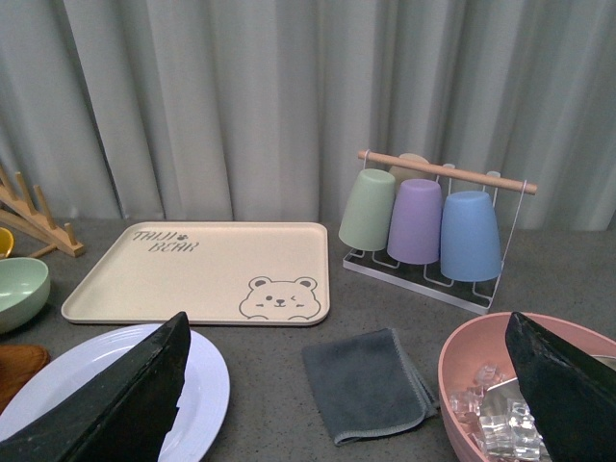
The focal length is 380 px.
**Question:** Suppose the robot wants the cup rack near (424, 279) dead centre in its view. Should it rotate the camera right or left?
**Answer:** right

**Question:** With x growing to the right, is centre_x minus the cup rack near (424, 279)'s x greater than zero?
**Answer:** no

